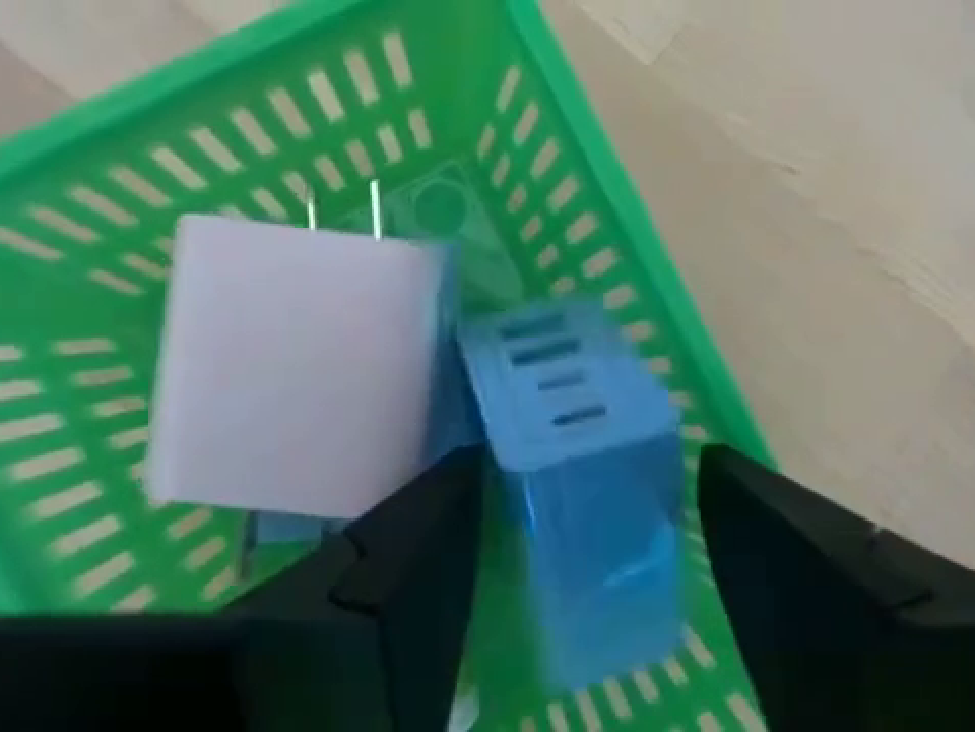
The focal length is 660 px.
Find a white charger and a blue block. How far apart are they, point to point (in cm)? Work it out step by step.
White charger: pixel (295, 387), depth ≈ 9.9 cm
Blue block: pixel (575, 489), depth ≈ 9.3 cm
Difference across the image ≈ 4.4 cm
Depth difference = 9.9 - 9.3 = 0.6 cm
Total distance = √(difference across the image² + depth difference²) = √(4.4² + 0.6²) = 4.4 cm
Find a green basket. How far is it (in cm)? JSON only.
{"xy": [579, 165], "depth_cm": 10.8}
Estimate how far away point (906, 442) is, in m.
0.171
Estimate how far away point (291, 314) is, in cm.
10.0
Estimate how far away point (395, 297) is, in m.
0.102
